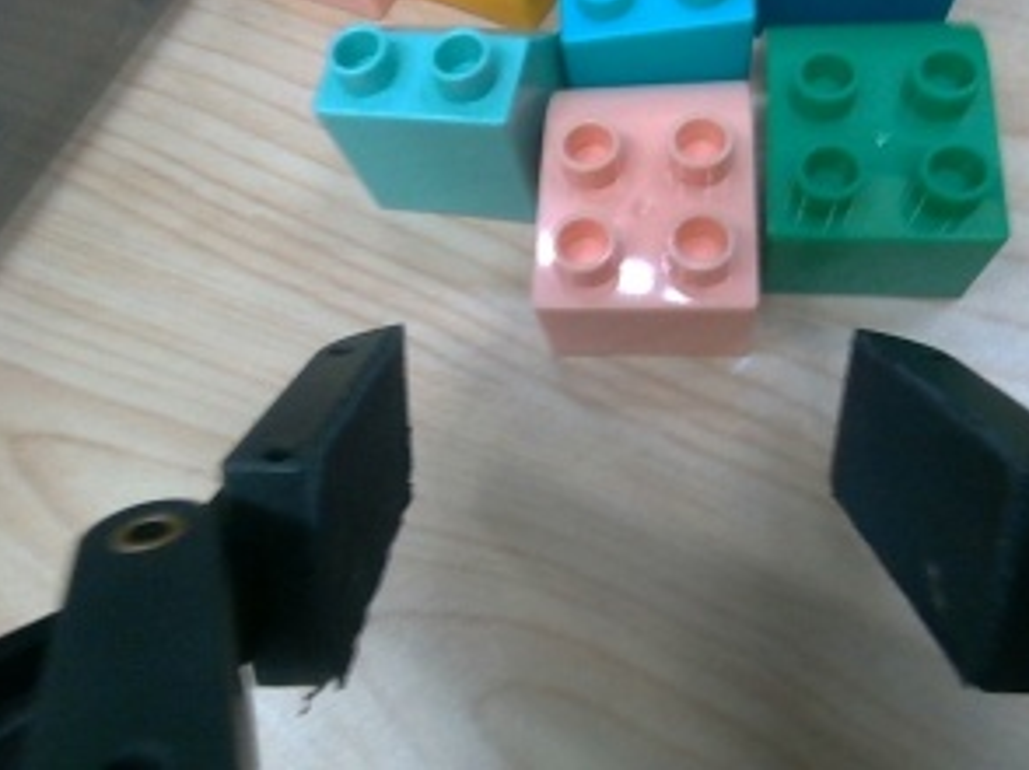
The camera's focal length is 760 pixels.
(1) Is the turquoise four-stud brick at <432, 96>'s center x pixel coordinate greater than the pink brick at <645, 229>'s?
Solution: no
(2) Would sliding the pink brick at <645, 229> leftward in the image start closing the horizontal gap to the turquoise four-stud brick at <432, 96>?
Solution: yes
